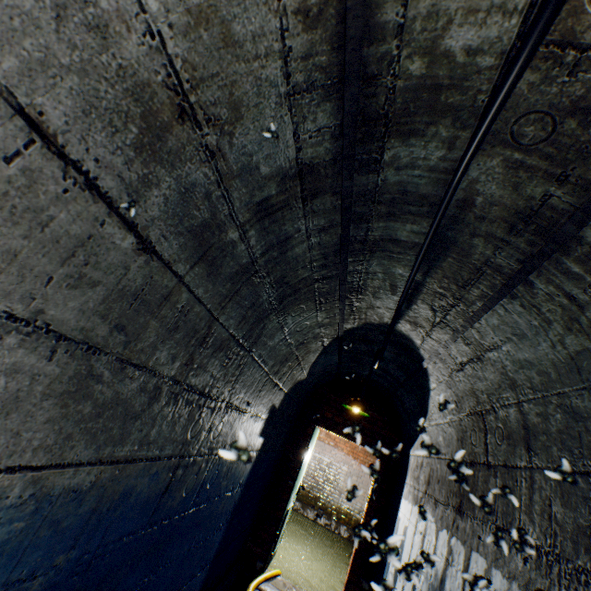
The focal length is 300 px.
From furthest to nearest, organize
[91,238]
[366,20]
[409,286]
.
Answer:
[409,286] → [366,20] → [91,238]

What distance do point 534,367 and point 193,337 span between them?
1.70m

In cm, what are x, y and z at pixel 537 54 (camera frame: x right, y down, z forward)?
(66, -65, 80)

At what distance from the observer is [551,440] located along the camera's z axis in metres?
1.40

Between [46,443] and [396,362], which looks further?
[396,362]

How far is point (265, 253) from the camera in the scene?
147 cm

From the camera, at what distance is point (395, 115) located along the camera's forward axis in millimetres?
1040

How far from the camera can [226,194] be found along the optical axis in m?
1.07

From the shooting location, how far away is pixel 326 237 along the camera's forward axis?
1606mm

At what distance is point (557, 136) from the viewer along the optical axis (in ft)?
3.02

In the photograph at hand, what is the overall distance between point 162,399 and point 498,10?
5.50 feet

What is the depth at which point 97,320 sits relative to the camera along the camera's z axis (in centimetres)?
85

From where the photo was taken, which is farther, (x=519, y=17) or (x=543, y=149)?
(x=543, y=149)

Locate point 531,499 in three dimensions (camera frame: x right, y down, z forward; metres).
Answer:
(1.17, 1.01, 1.46)

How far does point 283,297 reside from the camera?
194 centimetres

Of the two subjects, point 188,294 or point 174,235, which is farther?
point 188,294

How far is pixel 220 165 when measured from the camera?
3.20 feet

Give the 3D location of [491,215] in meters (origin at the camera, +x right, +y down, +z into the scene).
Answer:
(0.84, -0.34, 1.26)

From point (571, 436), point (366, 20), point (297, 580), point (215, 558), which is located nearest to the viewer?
point (366, 20)

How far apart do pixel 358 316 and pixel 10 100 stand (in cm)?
244

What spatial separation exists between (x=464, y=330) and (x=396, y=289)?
0.50m

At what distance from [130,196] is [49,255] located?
243 millimetres

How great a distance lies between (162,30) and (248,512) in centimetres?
443
